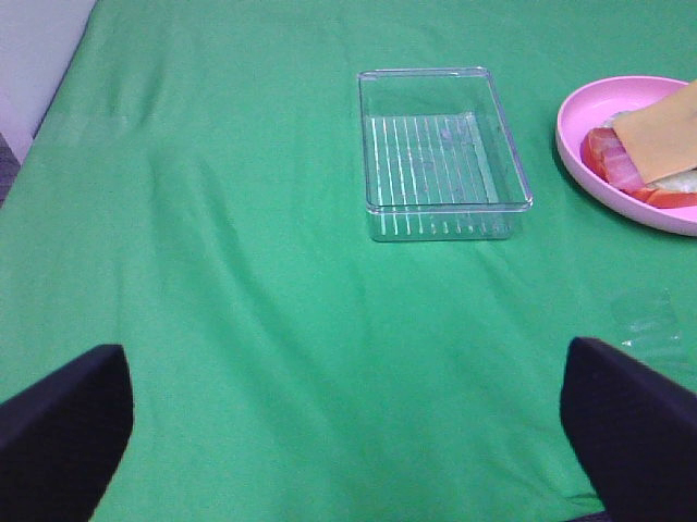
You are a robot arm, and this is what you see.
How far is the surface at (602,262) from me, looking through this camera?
approximately 45.1 centimetres

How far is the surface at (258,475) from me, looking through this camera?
approximately 34.2 centimetres

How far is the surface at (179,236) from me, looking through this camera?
approximately 46.6 centimetres

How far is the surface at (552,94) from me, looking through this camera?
approximately 60.0 centimetres

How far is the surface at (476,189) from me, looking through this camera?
approximately 50.4 centimetres

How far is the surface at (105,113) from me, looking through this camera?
approximately 57.3 centimetres

